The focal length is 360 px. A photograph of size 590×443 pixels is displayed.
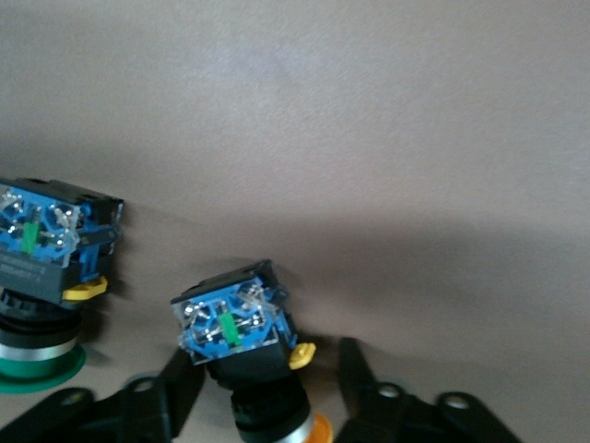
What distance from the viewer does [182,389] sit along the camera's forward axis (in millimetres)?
128

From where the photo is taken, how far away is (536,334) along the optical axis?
14.1 cm

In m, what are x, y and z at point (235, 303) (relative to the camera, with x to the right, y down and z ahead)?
(-0.022, 0.028, 0.125)

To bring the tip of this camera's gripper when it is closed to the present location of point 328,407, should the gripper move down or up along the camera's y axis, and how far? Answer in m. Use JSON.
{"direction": "down", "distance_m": 0.021}

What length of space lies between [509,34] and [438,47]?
25 millimetres

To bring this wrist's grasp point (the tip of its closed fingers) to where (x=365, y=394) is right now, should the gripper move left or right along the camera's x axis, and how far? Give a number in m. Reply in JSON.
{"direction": "right", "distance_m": 0.032}

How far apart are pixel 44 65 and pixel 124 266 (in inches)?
3.52

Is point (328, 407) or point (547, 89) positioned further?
point (328, 407)

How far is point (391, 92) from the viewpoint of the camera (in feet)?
0.438

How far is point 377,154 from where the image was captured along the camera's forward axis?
137 millimetres

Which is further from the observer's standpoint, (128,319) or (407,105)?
(128,319)

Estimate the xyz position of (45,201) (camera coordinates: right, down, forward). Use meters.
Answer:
(-0.090, -0.008, 0.126)

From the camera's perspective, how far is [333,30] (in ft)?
0.434

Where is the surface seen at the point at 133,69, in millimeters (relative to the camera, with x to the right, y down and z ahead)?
(-66, -62, 142)

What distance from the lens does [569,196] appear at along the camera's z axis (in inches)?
5.21

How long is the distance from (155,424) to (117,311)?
8.3 cm

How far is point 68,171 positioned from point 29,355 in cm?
7.5

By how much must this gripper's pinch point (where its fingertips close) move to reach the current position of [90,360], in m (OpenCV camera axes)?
(-0.086, 0.005, 0.002)

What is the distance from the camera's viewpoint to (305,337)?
0.152 meters

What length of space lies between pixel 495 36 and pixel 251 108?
93 mm

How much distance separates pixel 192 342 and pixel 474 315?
0.110 m

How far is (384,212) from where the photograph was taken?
14.0 centimetres

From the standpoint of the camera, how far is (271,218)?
0.146 metres

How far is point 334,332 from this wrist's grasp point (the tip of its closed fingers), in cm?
3.3

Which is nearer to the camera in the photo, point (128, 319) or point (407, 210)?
point (407, 210)
